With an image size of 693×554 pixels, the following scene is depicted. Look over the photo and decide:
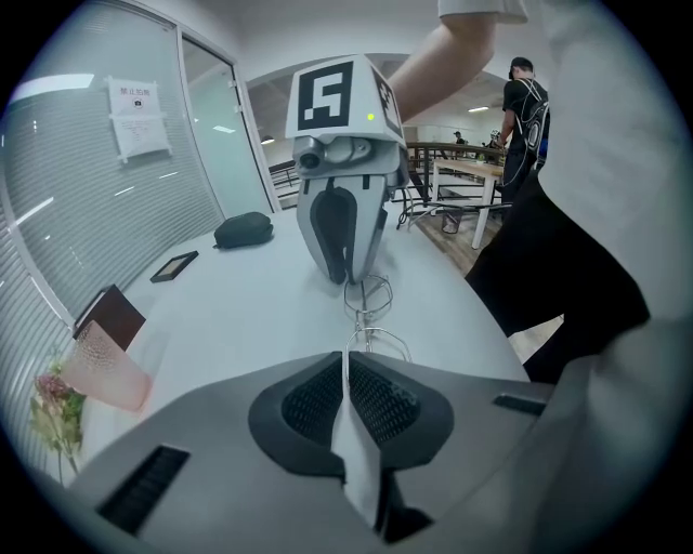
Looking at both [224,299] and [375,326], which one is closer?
[375,326]

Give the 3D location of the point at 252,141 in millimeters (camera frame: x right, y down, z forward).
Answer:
(-1101, -1579, 1479)

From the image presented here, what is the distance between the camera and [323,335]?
0.482ft

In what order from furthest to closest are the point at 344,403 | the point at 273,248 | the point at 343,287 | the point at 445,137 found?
the point at 445,137, the point at 273,248, the point at 343,287, the point at 344,403

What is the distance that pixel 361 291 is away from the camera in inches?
7.23

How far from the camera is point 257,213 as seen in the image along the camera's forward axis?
0.321 m

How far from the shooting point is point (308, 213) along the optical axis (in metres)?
0.163

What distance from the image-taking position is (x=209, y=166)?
0.851m

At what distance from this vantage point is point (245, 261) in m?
0.290

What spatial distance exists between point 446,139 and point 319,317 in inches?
204.92

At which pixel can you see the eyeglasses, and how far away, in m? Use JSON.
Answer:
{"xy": [368, 308], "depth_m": 0.163}

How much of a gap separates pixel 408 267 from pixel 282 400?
0.633 ft

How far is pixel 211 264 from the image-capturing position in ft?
1.025

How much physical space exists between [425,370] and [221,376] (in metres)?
0.177

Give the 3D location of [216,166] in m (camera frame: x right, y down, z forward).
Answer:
(-1.080, -0.897, 1.006)

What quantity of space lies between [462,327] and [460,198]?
2879 mm

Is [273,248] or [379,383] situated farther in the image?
[273,248]

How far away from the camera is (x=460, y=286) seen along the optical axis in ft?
0.534
